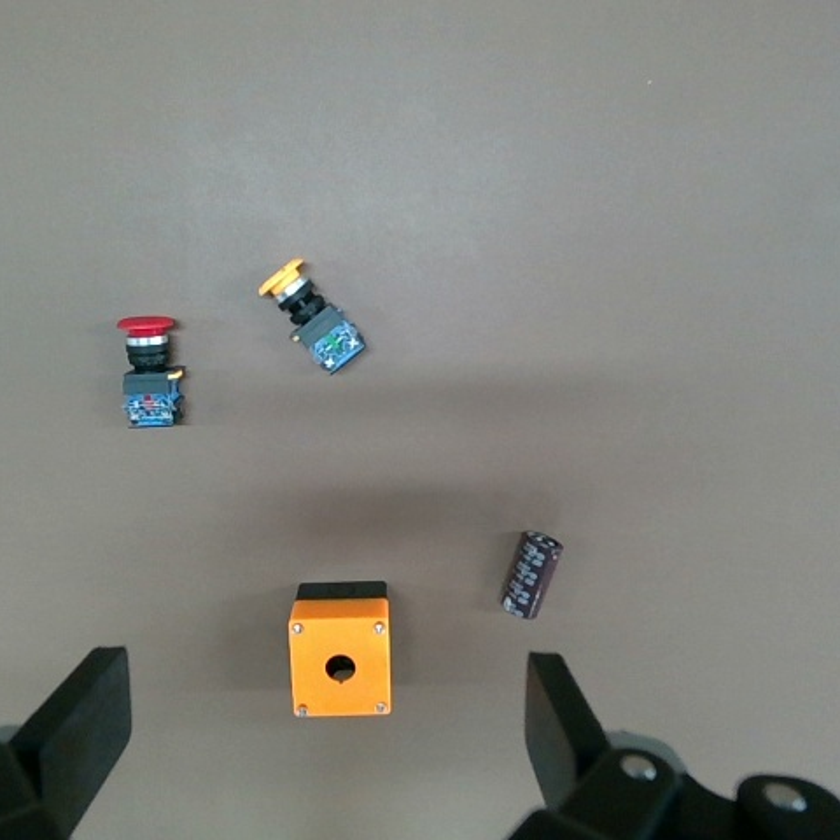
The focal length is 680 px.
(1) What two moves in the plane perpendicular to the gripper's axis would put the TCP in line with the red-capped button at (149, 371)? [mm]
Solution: Left 152mm and up 58mm
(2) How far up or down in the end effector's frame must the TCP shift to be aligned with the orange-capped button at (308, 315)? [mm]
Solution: Up 98mm
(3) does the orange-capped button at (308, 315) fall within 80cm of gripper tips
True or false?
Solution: True
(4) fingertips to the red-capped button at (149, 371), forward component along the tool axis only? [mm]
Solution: About 338mm
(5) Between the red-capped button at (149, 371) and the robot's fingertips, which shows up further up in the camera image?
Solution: The red-capped button at (149, 371)
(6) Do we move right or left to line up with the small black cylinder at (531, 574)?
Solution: Right
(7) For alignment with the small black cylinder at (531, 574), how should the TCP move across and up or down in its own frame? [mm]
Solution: Right 130mm and down 97mm
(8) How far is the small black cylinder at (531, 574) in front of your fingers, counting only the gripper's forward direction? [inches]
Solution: About 13in
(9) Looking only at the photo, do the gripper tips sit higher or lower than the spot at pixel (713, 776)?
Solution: Higher
